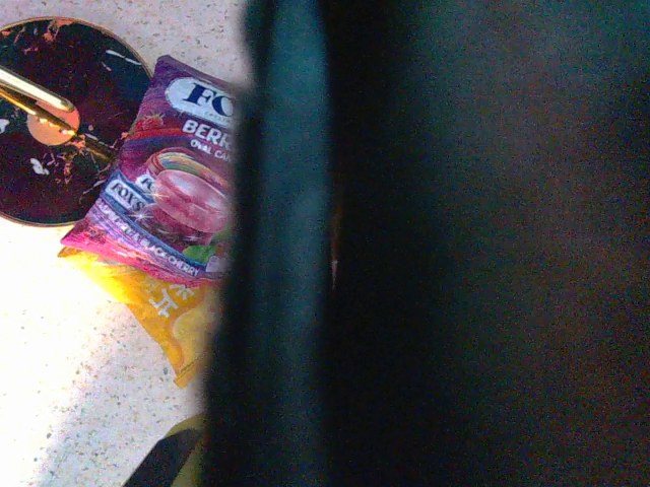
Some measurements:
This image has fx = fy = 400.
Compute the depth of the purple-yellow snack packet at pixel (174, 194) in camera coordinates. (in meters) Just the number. 0.247
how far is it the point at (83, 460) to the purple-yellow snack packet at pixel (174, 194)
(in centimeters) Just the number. 21.3
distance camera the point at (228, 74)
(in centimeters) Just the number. 31.1
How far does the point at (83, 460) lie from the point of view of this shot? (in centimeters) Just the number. 29.0
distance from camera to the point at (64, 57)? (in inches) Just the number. 11.2
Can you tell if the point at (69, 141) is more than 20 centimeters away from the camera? yes
